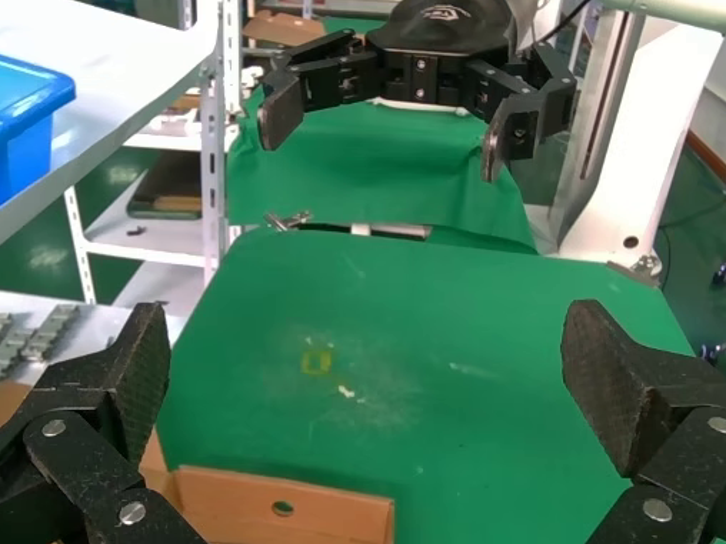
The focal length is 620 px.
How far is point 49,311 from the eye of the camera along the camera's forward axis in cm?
91.9

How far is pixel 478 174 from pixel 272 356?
84.1cm

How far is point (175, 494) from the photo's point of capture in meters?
0.497

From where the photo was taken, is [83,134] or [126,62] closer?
[83,134]

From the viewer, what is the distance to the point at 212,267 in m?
0.921

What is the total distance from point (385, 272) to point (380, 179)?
0.588 meters

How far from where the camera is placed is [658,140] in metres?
1.815

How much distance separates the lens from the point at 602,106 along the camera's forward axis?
182.2 centimetres

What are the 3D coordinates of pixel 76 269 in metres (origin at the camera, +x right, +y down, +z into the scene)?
(-0.996, -0.010, 2.092)

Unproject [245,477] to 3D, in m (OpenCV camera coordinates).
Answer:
(-0.096, 0.166, 0.494)

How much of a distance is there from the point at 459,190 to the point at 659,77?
0.763 meters

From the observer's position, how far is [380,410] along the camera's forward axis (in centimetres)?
63.9

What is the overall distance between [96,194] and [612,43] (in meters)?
2.028

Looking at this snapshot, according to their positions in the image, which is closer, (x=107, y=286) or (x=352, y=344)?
(x=352, y=344)

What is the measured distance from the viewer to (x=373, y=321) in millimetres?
761

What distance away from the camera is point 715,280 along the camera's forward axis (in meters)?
2.514

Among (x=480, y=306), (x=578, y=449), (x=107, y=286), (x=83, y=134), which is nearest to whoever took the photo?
(x=83, y=134)

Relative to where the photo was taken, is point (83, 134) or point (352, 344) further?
point (352, 344)

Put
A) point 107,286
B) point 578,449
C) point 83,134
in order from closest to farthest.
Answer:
point 83,134, point 578,449, point 107,286

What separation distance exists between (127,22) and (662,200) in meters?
1.663

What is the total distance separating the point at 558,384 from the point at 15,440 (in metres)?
0.660

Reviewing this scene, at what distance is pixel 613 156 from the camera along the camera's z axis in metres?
1.867

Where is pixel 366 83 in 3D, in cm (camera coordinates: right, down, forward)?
(0.1, -10.2, 33.8)
